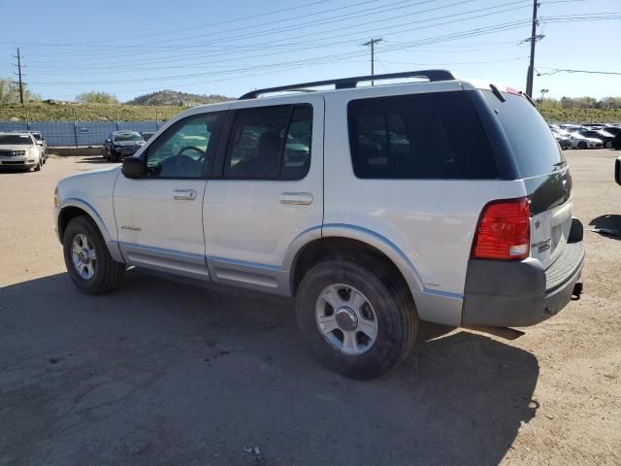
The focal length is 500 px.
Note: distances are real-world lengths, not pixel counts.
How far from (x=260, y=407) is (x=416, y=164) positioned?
183 cm

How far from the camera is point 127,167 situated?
4.55m

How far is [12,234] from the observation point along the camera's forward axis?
324 inches

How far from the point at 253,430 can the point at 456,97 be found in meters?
2.34

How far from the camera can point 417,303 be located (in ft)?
10.5

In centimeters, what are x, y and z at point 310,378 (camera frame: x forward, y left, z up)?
(352, 0, -103)

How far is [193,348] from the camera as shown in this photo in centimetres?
403

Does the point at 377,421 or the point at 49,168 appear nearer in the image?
the point at 377,421

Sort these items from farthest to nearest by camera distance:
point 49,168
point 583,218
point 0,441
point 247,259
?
point 49,168
point 583,218
point 247,259
point 0,441

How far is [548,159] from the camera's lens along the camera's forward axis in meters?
3.38

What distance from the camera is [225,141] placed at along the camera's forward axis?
4.11 m

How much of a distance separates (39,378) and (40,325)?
1.11 meters

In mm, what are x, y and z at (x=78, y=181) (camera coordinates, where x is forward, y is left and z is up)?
(5207, 2444, 546)

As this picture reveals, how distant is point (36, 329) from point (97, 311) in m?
0.58

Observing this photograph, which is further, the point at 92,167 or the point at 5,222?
the point at 92,167

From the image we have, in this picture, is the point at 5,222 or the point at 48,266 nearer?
the point at 48,266

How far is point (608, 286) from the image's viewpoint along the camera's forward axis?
5.21 meters

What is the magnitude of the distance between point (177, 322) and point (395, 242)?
2388mm

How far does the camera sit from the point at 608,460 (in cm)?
260

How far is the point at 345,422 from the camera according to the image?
296 centimetres

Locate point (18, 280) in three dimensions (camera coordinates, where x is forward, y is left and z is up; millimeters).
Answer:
(5887, 3467, -560)

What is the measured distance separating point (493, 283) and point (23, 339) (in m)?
3.78

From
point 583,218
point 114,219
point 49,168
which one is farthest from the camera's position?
point 49,168
